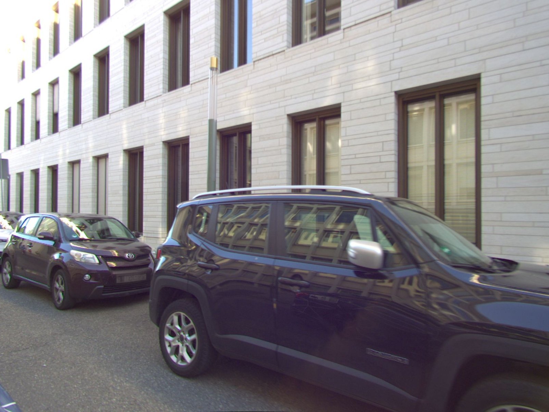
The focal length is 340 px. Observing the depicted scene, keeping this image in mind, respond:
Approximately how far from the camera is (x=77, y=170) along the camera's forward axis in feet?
48.5

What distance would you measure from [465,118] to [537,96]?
3.49 feet

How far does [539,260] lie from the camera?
2.55 meters

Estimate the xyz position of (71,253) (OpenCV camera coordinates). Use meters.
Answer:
(-3.10, 0.71, 5.06)

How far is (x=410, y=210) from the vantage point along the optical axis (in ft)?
7.38

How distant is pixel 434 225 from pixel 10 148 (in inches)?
1027

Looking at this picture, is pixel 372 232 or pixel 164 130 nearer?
pixel 372 232

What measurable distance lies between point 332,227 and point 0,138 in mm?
27926

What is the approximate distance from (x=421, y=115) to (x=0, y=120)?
2557 centimetres

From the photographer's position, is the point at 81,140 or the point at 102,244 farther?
the point at 81,140

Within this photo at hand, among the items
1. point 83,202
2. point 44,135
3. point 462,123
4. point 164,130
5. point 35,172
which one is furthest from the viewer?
point 35,172

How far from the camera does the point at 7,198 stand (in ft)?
68.0

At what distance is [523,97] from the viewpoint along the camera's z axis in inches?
212

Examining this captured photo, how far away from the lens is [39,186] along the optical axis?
1690cm

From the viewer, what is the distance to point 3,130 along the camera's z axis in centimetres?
2077

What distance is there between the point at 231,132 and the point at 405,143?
14.8 feet

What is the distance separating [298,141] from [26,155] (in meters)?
17.6

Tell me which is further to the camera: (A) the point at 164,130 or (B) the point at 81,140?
(B) the point at 81,140

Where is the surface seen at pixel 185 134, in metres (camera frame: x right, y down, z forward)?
(-2.62, -2.04, 9.96)

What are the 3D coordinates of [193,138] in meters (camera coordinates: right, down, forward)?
(-2.33, -1.90, 9.73)

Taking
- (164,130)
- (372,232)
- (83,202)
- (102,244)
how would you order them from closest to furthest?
(372,232) → (102,244) → (164,130) → (83,202)

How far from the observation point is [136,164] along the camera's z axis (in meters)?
12.4

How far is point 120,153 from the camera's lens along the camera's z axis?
1216 cm
